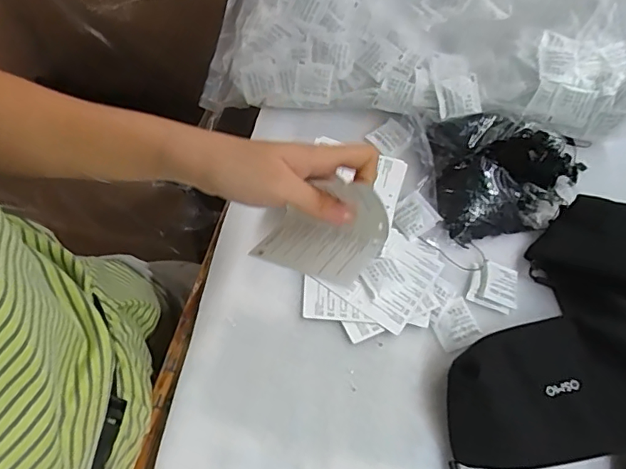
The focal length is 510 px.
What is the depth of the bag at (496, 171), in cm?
50.6
